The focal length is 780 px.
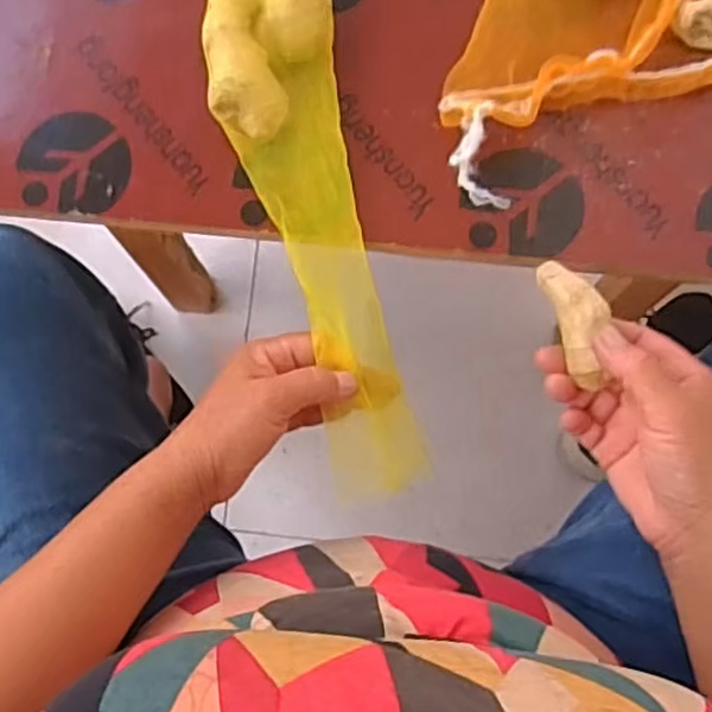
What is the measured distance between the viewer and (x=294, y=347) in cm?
44.9

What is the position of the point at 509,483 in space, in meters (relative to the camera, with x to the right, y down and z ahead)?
(0.174, 0.150, 0.901)

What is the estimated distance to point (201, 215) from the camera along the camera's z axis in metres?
0.471

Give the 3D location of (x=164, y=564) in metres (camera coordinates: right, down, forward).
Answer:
(-0.104, 0.114, 0.407)

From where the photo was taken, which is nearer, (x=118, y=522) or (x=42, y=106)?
(x=118, y=522)

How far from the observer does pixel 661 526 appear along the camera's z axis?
403 millimetres

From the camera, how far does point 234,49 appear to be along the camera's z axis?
0.459 meters

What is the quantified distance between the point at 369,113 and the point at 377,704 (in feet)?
1.154

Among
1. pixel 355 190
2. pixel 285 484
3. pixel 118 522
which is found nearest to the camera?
pixel 118 522

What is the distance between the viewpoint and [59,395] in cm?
44.0

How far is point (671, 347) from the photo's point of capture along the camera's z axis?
42.7 cm

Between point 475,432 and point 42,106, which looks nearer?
point 42,106

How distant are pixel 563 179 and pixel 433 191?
7.4 cm

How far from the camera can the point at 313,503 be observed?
883mm

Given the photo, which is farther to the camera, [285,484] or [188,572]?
[285,484]

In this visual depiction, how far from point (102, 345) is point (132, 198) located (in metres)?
0.095

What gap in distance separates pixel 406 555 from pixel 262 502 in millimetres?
472

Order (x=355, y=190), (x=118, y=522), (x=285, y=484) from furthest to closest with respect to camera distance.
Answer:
(x=285, y=484) → (x=355, y=190) → (x=118, y=522)

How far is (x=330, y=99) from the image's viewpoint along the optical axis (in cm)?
46.9

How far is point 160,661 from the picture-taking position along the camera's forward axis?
0.259 m

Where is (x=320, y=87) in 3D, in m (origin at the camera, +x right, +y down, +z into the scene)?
(-0.022, -0.153, 0.469)

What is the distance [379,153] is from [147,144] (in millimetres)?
140

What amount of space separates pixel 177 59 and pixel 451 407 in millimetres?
544
